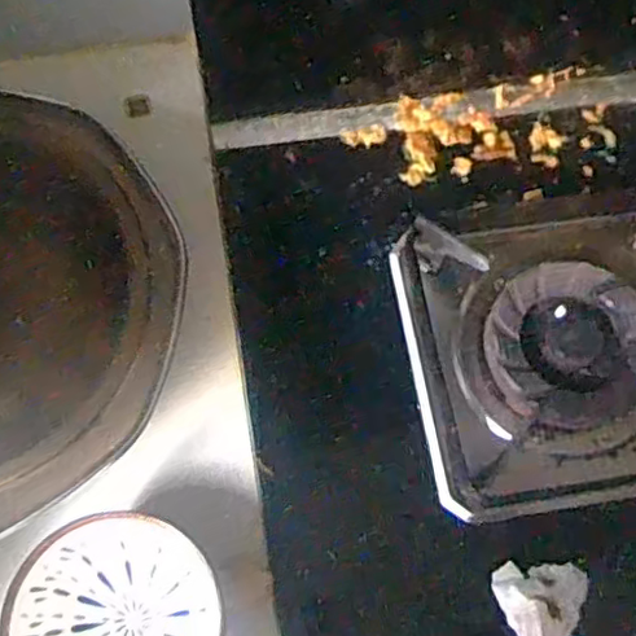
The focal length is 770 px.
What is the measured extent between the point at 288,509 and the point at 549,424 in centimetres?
19.3

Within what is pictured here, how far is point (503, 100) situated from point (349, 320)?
22.8cm

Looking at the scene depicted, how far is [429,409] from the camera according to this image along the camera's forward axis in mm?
554

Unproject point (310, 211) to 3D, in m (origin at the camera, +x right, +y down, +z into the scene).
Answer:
(-0.006, -0.083, 0.611)

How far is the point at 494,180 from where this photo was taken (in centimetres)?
62.3

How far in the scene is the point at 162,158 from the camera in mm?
622

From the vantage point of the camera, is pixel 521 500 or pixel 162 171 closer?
pixel 521 500

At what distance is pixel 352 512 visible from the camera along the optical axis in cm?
53.2

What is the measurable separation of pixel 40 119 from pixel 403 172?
275 millimetres

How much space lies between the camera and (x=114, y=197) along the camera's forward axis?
494 mm

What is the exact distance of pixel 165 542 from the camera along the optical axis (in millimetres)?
492

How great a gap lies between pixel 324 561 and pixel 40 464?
0.200 meters

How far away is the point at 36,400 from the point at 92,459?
0.150ft

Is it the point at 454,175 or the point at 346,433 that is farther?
the point at 454,175

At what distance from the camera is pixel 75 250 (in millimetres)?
468

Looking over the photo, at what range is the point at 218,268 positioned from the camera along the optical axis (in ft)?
1.923

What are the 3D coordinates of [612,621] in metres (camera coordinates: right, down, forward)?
(0.192, 0.198, 0.502)

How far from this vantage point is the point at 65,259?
46.4 cm

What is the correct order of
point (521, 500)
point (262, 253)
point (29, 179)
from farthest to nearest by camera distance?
point (262, 253) → point (521, 500) → point (29, 179)

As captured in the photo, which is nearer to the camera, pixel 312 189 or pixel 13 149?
pixel 13 149

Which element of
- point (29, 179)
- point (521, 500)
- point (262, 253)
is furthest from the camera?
point (262, 253)

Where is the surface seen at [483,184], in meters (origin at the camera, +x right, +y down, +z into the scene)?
(0.132, -0.106, 0.622)

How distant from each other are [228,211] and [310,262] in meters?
0.075
